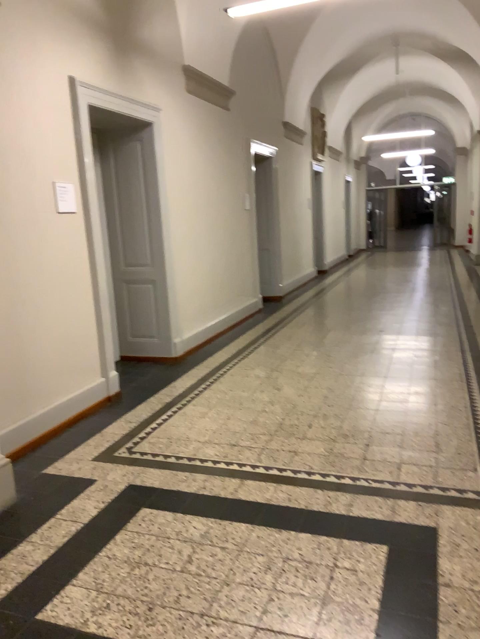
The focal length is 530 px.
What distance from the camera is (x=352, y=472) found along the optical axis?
2980mm

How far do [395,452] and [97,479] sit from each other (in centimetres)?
176

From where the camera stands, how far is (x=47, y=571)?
223 cm

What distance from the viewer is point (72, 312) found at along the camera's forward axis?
3889 millimetres

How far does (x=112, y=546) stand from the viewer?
2381 mm

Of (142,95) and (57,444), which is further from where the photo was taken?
(142,95)

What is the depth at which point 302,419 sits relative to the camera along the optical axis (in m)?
3.79

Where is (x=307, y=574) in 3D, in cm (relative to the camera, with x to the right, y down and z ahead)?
(28, 106, 215)

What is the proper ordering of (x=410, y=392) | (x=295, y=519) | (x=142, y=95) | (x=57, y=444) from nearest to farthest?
(x=295, y=519)
(x=57, y=444)
(x=410, y=392)
(x=142, y=95)

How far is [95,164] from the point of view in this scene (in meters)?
4.07

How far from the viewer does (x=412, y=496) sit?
269 centimetres

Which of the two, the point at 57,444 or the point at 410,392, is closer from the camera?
the point at 57,444

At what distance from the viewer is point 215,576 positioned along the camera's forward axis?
2.16 meters

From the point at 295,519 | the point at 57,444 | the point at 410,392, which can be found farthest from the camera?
the point at 410,392

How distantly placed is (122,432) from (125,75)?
3015 millimetres

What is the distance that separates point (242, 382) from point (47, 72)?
282 centimetres

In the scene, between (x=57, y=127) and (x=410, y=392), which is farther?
(x=410, y=392)

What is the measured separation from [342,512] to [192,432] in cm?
136

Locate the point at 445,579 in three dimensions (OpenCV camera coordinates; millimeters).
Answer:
(804, 1042, 2078)

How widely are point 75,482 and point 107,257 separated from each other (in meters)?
1.95

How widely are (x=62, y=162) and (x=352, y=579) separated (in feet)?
10.4

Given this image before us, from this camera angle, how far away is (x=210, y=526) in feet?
8.23

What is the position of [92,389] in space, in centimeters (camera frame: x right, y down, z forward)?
(-113, 60, 411)
